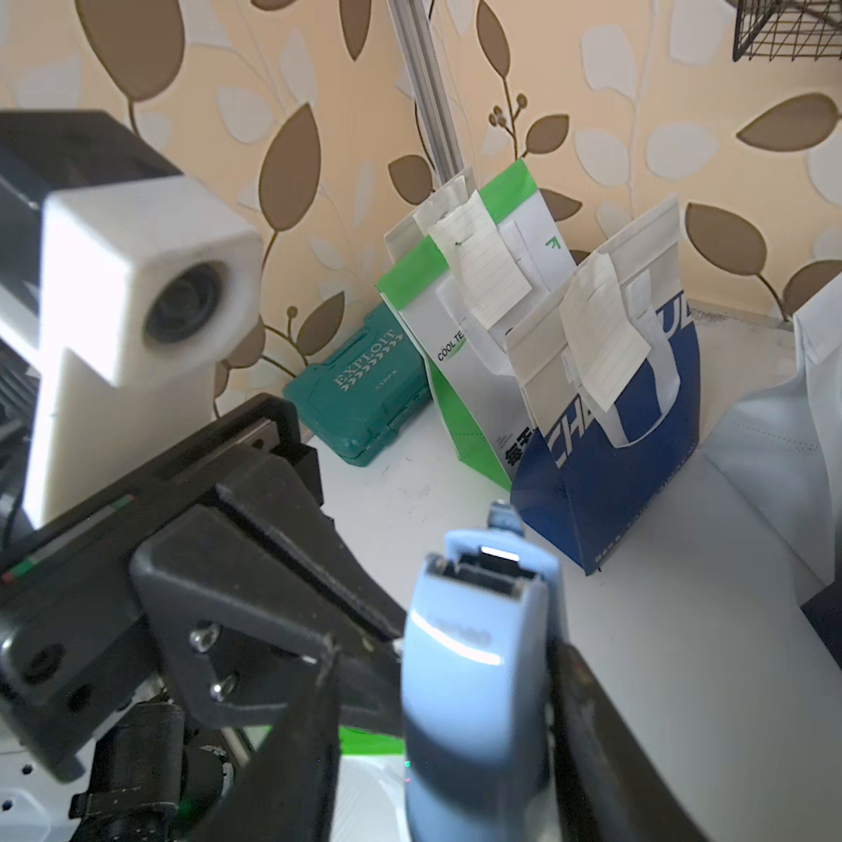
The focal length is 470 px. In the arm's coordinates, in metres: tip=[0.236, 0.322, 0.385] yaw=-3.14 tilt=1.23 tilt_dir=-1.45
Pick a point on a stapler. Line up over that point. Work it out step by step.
Stapler: pixel (471, 656)
Going straight down, the gripper lands at: (440, 680)
Error right in the picture ≈ 0.011 m
Error up in the picture ≈ -0.001 m
Picture right, in the arm's axes = (cos(yaw), sin(yaw)) = (cos(-3.14), sin(-3.14)) = (-1.000, -0.002)
Picture up, in the arm's axes = (-sin(yaw), cos(yaw)) = (0.002, -1.000)
Move = error right · picture right + error up · picture up = 0.011 · (-1.000, -0.002) + (-0.001) · (0.002, -1.000) = (-0.011, 0.001) m
Goal = tip + move = (0.236, 0.322) + (-0.011, 0.001) = (0.225, 0.323) m
Distance to move = √((-0.011)² + 0.001²) = 0.011 m
Lined up before the move (within 0.02 m)? 0.011 < 0.02, so yes
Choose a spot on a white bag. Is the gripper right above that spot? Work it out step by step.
White bag: pixel (831, 437)
Going straight down, the gripper lands at: (440, 680)
Error right in the picture ≈ 0.208 m
Error up in the picture ≈ 0.185 m
Picture right, in the arm's axes = (cos(yaw), sin(yaw)) = (cos(-3.14), sin(-3.14)) = (-1.000, -0.002)
Picture up, in the arm's axes = (-sin(yaw), cos(yaw)) = (0.002, -1.000)
Move = error right · picture right + error up · picture up = 0.208 · (-1.000, -0.002) + 0.185 · (0.002, -1.000) = (-0.208, -0.185) m
Goal = tip + move = (0.236, 0.322) + (-0.208, -0.185) = (0.028, 0.137) m
Distance to move = √((-0.208)² + (-0.185)²) = 0.278 m
Lined up (within 0.02 m)? 0.278 ≥ 0.02, so no
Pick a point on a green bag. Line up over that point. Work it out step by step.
Green bag: pixel (476, 409)
Going straight down, the gripper lands at: (440, 680)
Error right in the picture ≈ -0.042 m, after correcting for the viewing angle (in raw pixels, the point is right of the landing spot)
Error up in the picture ≈ 0.294 m
Picture right, in the arm's axes = (cos(yaw), sin(yaw)) = (cos(-3.14), sin(-3.14)) = (-1.000, -0.002)
Picture up, in the arm's axes = (-sin(yaw), cos(yaw)) = (0.002, -1.000)
Move = error right · picture right + error up · picture up = -0.042 · (-1.000, -0.002) + 0.294 · (0.002, -1.000) = (0.043, -0.294) m
Goal = tip + move = (0.236, 0.322) + (0.043, -0.294) = (0.279, 0.028) m
Distance to move = √(0.043² + (-0.294)²) = 0.297 m
Lined up before the move (within 0.02 m)? 0.297 ≥ 0.02, so no
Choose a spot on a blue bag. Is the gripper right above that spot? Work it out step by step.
Blue bag: pixel (614, 466)
Going straight down, the gripper lands at: (440, 680)
Error right in the picture ≈ 0.072 m
Error up in the picture ≈ 0.228 m
Picture right, in the arm's axes = (cos(yaw), sin(yaw)) = (cos(-3.14), sin(-3.14)) = (-1.000, -0.002)
Picture up, in the arm's axes = (-sin(yaw), cos(yaw)) = (0.002, -1.000)
Move = error right · picture right + error up · picture up = 0.072 · (-1.000, -0.002) + 0.228 · (0.002, -1.000) = (-0.072, -0.228) m
Goal = tip + move = (0.236, 0.322) + (-0.072, -0.228) = (0.164, 0.094) m
Distance to move = √((-0.072)² + (-0.228)²) = 0.239 m
Lined up (within 0.02 m)? 0.239 ≥ 0.02, so no
